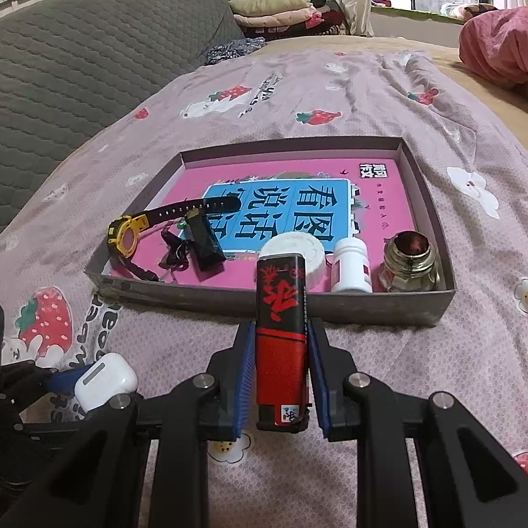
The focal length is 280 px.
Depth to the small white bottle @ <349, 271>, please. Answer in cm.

The depth is 17.1 cm.

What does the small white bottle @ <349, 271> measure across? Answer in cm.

About 2.4 cm.

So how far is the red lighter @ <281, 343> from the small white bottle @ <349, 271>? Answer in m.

Around 0.079 m.

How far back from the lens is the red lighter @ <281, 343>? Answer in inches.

It's about 4.3 in away.

